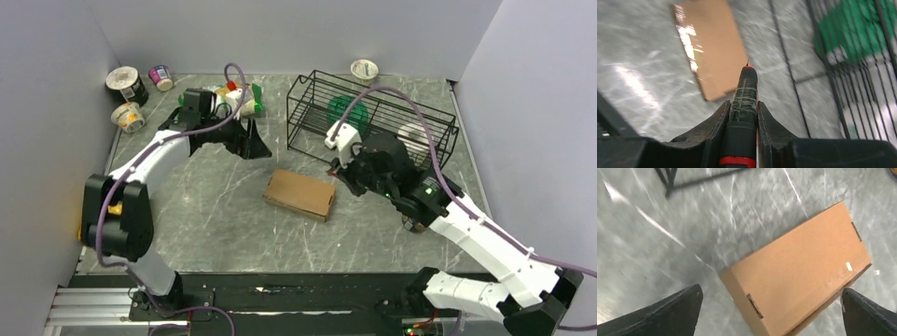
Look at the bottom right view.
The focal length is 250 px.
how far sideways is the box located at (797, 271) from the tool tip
Around 24 mm to the right.
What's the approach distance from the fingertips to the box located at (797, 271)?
Close to 94 mm.
